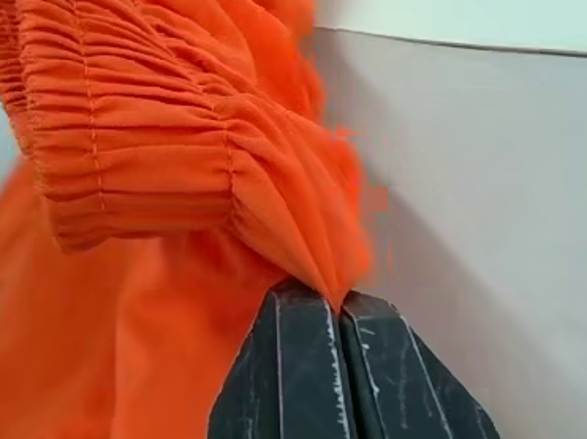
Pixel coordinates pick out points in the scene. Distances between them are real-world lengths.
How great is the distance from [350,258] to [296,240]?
0.036 ft

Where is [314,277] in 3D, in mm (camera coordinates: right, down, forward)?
(3, 8, 85)

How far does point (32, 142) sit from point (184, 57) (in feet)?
0.105

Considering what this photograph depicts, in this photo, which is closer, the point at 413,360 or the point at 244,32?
the point at 413,360

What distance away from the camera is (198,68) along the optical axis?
0.356 ft

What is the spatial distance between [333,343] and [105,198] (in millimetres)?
41

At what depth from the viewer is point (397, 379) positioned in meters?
0.066

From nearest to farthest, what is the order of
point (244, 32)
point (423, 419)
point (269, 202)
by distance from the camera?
point (423, 419), point (269, 202), point (244, 32)

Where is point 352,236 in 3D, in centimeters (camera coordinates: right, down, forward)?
(0.9, 0.3, 9.7)

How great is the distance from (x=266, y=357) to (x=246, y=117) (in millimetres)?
44

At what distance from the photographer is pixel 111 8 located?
10.7 cm

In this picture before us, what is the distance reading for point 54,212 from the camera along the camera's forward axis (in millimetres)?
89

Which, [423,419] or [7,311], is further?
[7,311]

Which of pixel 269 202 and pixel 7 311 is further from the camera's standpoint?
pixel 7 311

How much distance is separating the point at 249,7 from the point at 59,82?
7.2cm

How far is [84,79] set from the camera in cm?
9.4

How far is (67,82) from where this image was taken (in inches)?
3.66

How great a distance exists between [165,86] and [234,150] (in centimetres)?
1.7

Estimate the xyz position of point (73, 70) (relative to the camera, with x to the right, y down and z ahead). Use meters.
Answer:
(-0.033, -0.023, 0.095)

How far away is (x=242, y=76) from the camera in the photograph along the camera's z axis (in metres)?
0.111

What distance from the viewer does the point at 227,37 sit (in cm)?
13.2

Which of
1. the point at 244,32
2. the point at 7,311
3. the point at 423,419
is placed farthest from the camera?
the point at 7,311

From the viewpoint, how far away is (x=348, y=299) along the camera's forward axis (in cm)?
8.4
